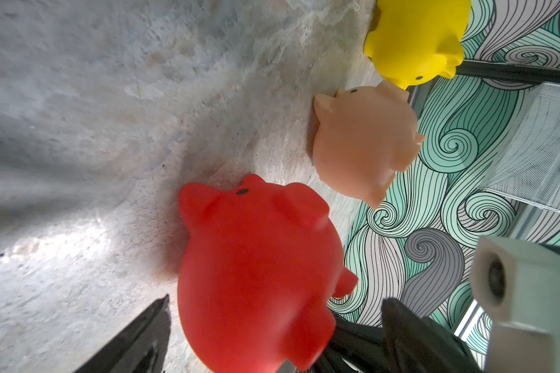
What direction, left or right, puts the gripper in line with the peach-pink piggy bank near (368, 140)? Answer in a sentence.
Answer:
Relative to the end effector, the peach-pink piggy bank near (368, 140) falls on the right.
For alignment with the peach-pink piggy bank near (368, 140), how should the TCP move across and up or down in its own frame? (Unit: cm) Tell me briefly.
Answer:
The gripper should go 9.0 centimeters right and 2.8 centimeters up.
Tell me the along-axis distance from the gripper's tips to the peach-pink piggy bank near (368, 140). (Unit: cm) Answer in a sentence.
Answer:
Counting only the direction the gripper points, the peach-pink piggy bank near (368, 140) is ahead of the jaw tips by 14.1 centimeters.
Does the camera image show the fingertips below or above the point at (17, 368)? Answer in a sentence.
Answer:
The fingertips appear above the point at (17, 368) in the camera image.
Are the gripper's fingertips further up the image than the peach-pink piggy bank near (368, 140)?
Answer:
No.
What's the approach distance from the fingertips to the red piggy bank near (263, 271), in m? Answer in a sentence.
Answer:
In the gripper's forward direction, the gap from the tips to the red piggy bank near (263, 271) measures 0.015 meters.
